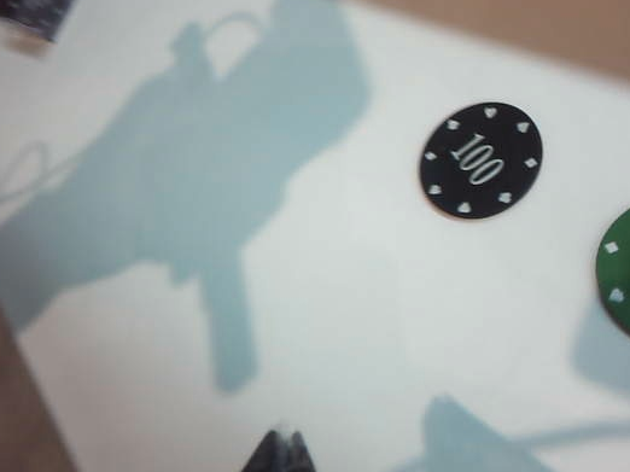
what's the real distance the surface at 349,438 to the surface at 320,277
Reply in plain English.
5.3 cm or so.
Depth to the surface at 466,379, please. Reply in plain English.
I'd estimate 15.4 cm.
Find the real distance, not the image one, between the surface at 467,0 and the surface at 124,199. Reply in plain English.
Around 18.1 cm, point to point.
Between the surface at 122,240 and the surface at 466,379, how far is it? Reply in plain English.
They're about 17.7 cm apart.
Say the depth of the surface at 467,0. Reply in plain English.
The surface at 467,0 sits about 19.1 cm away.
Can you tell if the surface at 349,438 is more than 30 cm away from the camera? Yes or no?
no
Checking: how far is the surface at 122,240 from my camera right now? Reply in plain English.
The camera is 26.4 cm from the surface at 122,240.
